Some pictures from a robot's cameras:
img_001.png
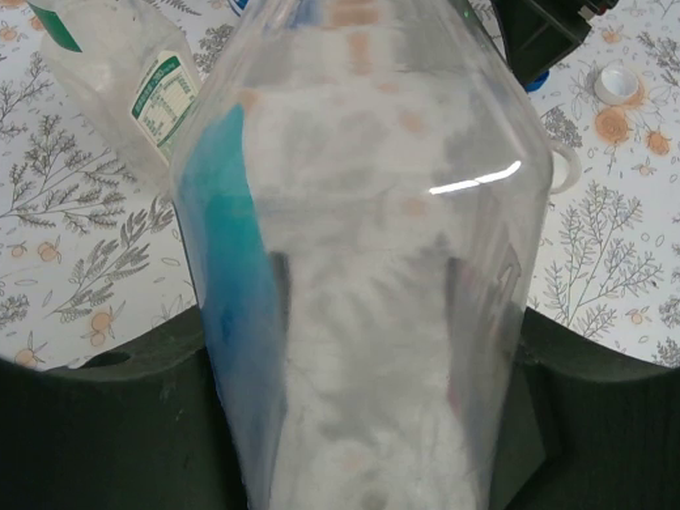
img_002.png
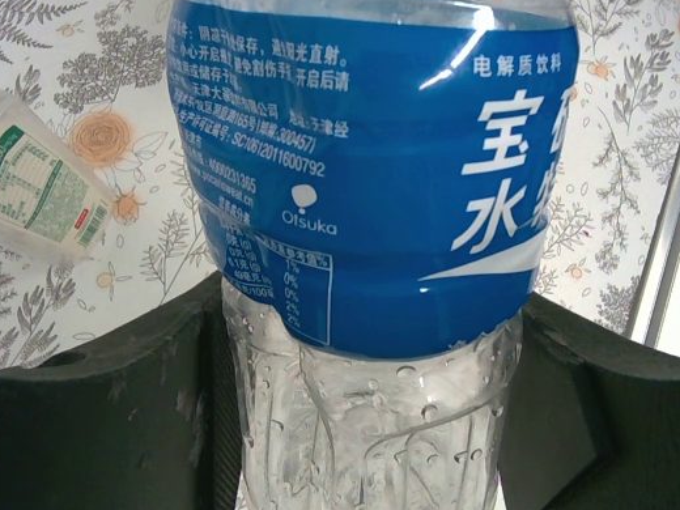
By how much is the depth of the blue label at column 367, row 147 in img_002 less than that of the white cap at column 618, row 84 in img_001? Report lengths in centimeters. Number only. 36.1
